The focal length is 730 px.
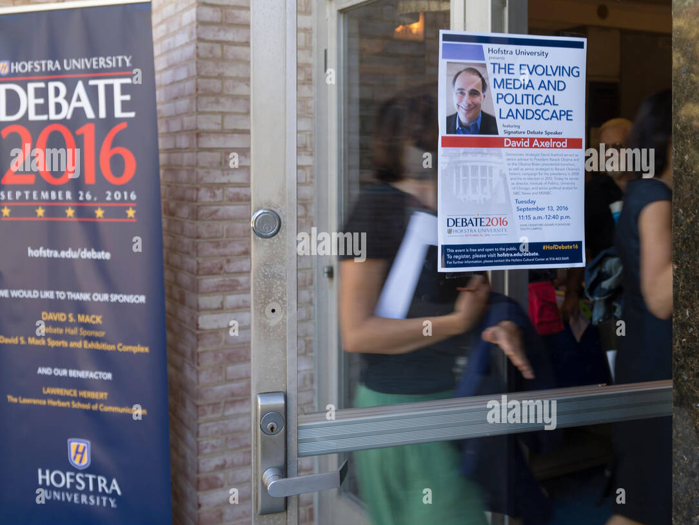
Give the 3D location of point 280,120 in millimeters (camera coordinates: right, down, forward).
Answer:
(-133, -274, 1419)

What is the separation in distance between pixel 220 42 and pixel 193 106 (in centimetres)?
29

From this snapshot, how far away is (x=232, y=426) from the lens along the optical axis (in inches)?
124

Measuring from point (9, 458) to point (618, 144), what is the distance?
2.67 m

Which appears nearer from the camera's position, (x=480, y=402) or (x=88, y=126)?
(x=480, y=402)

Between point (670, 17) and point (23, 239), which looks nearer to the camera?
point (670, 17)

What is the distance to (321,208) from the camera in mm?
1482

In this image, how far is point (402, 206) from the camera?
5.02 feet

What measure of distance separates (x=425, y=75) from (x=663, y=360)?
85 centimetres

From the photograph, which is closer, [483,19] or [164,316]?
[483,19]

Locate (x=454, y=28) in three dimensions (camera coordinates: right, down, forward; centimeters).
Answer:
(22, -49, 154)

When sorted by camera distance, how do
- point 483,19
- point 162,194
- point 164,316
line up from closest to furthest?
point 483,19
point 164,316
point 162,194

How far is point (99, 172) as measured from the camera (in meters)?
2.91

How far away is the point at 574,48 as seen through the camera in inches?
63.5

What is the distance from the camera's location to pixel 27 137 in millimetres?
2937

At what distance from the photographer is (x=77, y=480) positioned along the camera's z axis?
2966 millimetres

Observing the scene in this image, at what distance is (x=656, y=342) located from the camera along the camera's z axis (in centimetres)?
170

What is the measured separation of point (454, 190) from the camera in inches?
60.6

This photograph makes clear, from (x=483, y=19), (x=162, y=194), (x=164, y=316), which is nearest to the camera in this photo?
(x=483, y=19)

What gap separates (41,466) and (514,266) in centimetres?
231

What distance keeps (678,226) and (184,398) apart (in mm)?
2350

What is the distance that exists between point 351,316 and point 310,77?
0.49 metres

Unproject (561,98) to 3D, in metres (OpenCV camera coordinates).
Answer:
(0.46, -0.35, 1.60)
